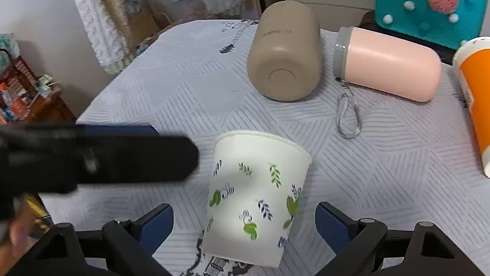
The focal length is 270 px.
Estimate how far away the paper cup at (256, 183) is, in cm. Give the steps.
True size ~ 7.9 cm
Edge pixels: (240, 261), (267, 134)
Size in the image = sqrt((267 - 240)**2 + (261 - 134)**2) = 130 px
Depth = focal length * true size / size in the image = 270 * 7.9 / 130 = 16.4 cm
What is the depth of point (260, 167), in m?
0.161
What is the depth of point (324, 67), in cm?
29.6
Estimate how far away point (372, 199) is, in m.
0.192
